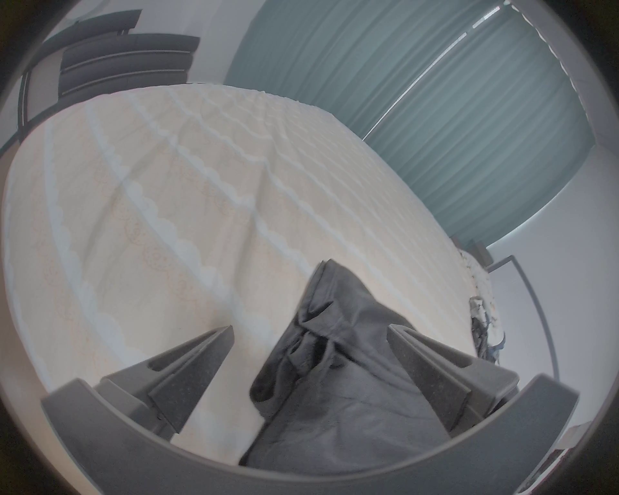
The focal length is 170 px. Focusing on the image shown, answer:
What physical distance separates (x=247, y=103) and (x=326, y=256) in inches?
17.17

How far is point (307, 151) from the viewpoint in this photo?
0.33 meters

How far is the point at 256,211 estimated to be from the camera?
16.6 centimetres

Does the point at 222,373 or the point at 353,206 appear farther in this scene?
the point at 353,206

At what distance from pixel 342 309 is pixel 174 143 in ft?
0.89

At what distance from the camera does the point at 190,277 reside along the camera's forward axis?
4.04 inches

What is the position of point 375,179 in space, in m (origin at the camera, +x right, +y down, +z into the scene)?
(0.226, -0.233, 0.525)

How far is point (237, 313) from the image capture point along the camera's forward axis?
11.1 centimetres

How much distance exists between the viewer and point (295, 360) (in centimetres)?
11.1

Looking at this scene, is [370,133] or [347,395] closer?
[347,395]

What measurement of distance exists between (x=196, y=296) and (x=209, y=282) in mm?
14

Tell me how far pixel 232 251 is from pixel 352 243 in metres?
0.17

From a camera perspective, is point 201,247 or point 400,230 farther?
point 400,230

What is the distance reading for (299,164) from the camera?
0.28 meters

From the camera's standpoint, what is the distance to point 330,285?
0.16 meters

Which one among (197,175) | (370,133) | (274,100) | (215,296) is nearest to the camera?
(215,296)

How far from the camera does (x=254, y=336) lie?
0.11m

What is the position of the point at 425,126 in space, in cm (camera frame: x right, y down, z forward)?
(96.5, -101.2, 101.4)

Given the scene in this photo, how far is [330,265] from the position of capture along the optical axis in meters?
0.18

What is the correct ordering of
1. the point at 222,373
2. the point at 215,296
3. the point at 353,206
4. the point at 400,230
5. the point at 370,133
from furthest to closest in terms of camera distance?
the point at 370,133 → the point at 400,230 → the point at 353,206 → the point at 215,296 → the point at 222,373

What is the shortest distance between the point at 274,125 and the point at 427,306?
1.684 feet

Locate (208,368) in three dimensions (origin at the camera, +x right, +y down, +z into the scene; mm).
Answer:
(-48, 57, 61)

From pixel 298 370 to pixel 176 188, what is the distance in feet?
0.62
